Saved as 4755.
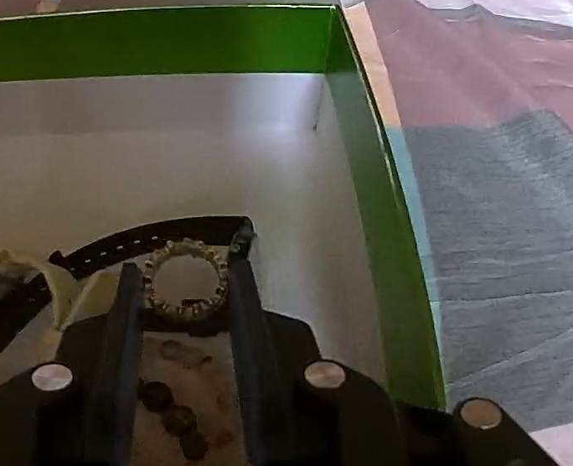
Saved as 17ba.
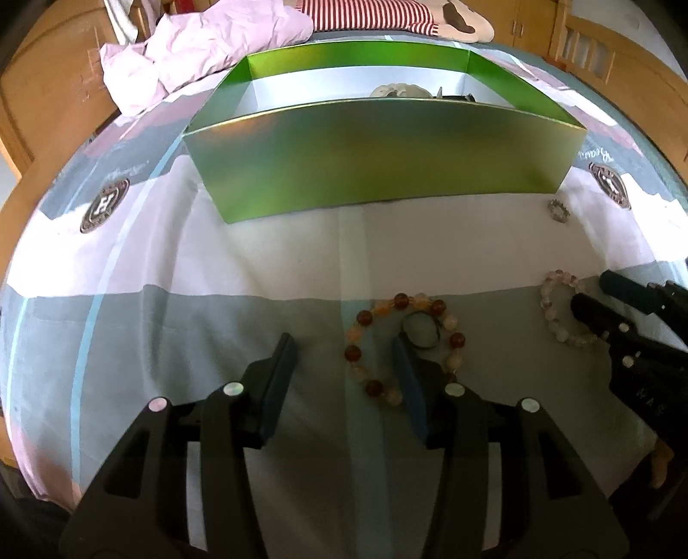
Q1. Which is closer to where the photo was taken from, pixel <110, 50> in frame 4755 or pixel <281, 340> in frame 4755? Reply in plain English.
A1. For pixel <110, 50> in frame 4755 versus pixel <281, 340> in frame 4755, closer to the camera is pixel <281, 340> in frame 4755.

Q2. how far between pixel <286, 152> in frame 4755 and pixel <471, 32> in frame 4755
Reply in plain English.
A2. The Euclidean distance from pixel <286, 152> in frame 4755 to pixel <471, 32> in frame 4755 measures 6.4 inches.

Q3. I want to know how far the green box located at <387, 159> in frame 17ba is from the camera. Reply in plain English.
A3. The distance between the lens and the green box located at <387, 159> in frame 17ba is 5.4 inches.

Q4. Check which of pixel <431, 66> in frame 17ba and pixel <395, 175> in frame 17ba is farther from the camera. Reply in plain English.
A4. Of pixel <431, 66> in frame 17ba and pixel <395, 175> in frame 17ba, the more remote from the camera is pixel <431, 66> in frame 17ba.

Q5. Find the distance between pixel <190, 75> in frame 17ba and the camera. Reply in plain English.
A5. Measured from the camera, pixel <190, 75> in frame 17ba is 14.3 inches away.

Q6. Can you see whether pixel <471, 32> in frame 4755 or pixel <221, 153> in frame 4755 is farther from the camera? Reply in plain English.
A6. Of pixel <471, 32> in frame 4755 and pixel <221, 153> in frame 4755, the more distant from the viewpoint is pixel <471, 32> in frame 4755.

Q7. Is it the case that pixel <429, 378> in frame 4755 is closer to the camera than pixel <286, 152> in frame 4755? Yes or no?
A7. yes

